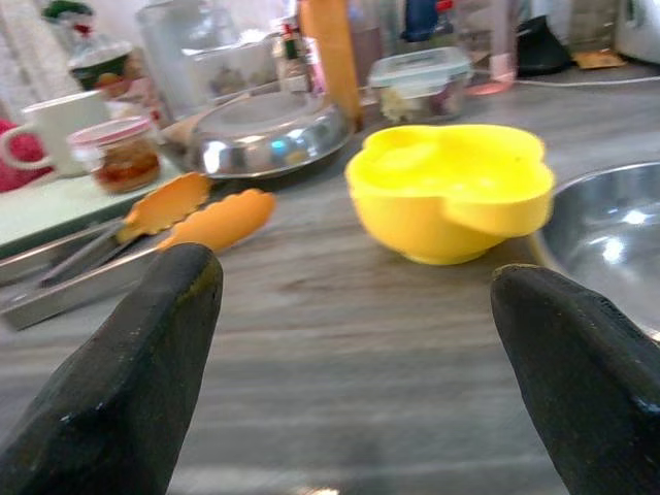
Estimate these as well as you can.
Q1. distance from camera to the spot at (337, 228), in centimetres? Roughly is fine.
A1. Roughly 30 cm.

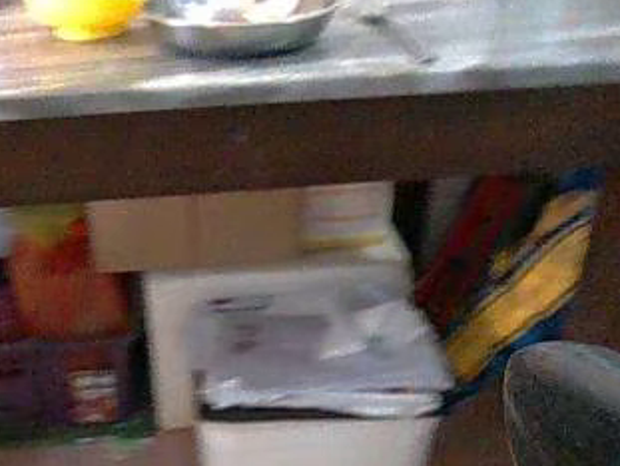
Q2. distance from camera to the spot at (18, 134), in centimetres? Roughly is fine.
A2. Roughly 55 cm.

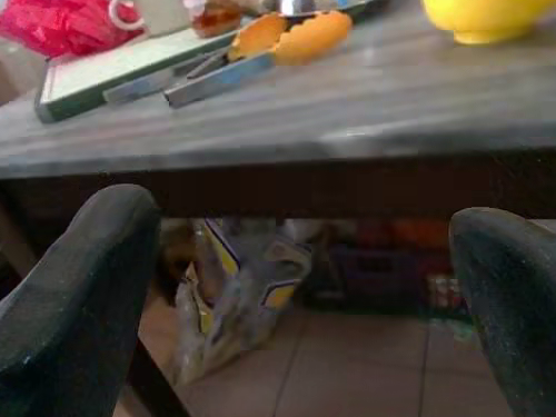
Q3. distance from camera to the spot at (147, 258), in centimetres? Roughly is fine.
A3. Roughly 9 cm.

